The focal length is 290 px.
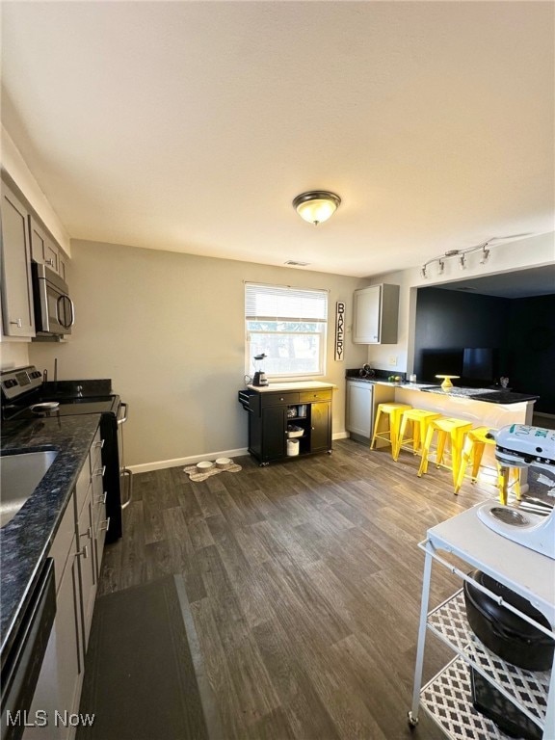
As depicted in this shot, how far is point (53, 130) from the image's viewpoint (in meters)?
1.39

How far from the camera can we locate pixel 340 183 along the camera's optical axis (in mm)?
1838

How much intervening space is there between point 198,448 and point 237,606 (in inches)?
81.2

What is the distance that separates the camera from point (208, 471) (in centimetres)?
329

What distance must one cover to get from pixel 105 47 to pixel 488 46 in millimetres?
1313

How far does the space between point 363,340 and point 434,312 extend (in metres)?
1.31

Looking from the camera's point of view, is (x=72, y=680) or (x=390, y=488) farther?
(x=390, y=488)

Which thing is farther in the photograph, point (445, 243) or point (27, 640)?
point (445, 243)

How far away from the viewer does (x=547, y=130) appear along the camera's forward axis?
4.49 feet

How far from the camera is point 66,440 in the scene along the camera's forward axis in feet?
4.95

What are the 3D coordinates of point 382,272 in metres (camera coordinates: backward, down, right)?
(-4.15, -1.40, 1.50)

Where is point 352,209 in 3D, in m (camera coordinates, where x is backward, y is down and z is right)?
(-2.20, -1.22, 0.57)

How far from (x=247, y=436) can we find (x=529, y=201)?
348cm

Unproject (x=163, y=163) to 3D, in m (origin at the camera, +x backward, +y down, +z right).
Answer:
(-1.64, -1.17, -0.65)

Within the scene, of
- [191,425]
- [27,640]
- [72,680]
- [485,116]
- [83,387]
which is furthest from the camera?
[191,425]

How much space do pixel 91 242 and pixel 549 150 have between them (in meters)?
3.56

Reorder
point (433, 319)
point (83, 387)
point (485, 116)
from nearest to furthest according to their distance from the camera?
point (485, 116)
point (83, 387)
point (433, 319)

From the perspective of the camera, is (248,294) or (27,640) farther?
(248,294)

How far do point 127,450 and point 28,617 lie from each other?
278 cm

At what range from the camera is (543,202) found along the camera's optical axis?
2049 millimetres

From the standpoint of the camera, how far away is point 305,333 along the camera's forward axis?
13.4ft

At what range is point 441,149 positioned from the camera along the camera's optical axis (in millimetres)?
1508

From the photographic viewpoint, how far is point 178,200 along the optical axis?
81.4 inches
